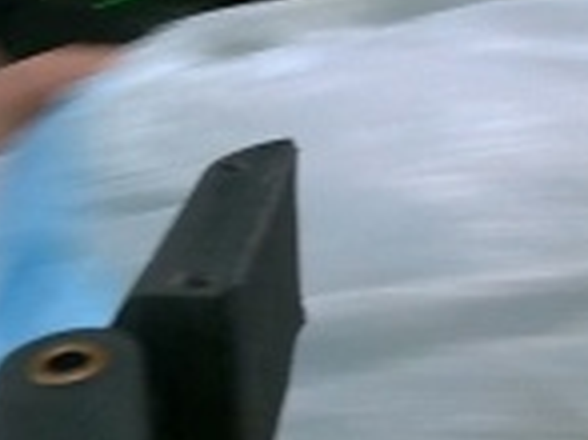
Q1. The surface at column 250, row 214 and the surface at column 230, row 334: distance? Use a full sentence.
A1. From the surface at column 250, row 214 to the surface at column 230, row 334 it is 1.7 centimetres.

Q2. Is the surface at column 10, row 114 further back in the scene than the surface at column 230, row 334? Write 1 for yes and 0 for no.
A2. 1

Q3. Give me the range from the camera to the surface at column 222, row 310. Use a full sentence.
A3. The surface at column 222, row 310 lies at roughly 7.4 centimetres from the camera.

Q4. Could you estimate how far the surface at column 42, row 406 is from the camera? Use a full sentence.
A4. From where the picture was taken, the surface at column 42, row 406 is about 6.7 centimetres away.

